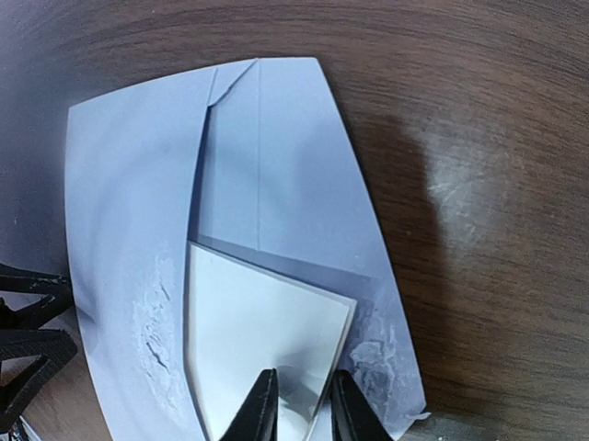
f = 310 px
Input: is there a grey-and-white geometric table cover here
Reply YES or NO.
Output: NO
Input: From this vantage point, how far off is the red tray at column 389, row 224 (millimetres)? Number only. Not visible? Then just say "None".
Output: None
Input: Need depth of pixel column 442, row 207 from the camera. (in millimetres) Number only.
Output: 81
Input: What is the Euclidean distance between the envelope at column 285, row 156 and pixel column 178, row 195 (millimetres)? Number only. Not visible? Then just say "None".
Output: 41
